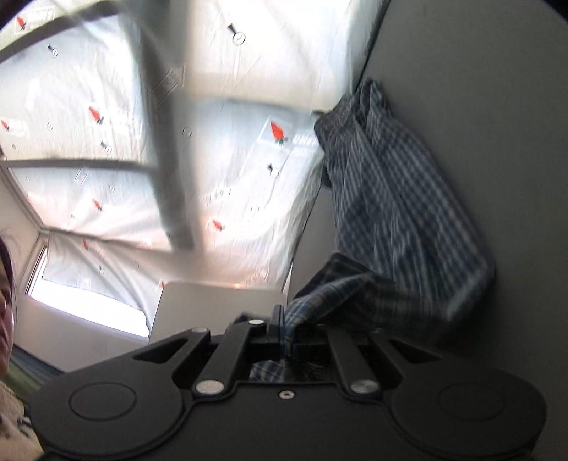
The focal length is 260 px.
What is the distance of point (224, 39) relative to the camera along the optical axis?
423mm

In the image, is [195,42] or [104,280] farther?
[104,280]

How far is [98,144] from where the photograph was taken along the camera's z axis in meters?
0.658

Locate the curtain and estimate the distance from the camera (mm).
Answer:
(249,106), 580 mm

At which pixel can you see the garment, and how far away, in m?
(398, 199), 0.265 m

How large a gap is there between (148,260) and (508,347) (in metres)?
1.314

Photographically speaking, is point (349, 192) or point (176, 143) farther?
point (176, 143)

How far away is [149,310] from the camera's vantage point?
107.1cm

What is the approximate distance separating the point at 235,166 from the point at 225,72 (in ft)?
0.988

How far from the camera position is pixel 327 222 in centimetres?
64.4

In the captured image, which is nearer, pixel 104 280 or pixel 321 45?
pixel 321 45

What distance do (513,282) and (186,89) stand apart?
69.2 centimetres

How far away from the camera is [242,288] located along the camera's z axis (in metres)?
1.173

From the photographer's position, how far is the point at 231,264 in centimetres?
121.8

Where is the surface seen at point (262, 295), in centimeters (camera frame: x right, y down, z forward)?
(-11.9, 21.1, 115.8)

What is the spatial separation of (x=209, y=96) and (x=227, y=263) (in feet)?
2.648

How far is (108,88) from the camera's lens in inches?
19.54

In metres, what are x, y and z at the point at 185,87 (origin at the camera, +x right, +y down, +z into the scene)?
(-0.250, -0.385, 0.519)

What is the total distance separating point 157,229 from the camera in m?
1.043
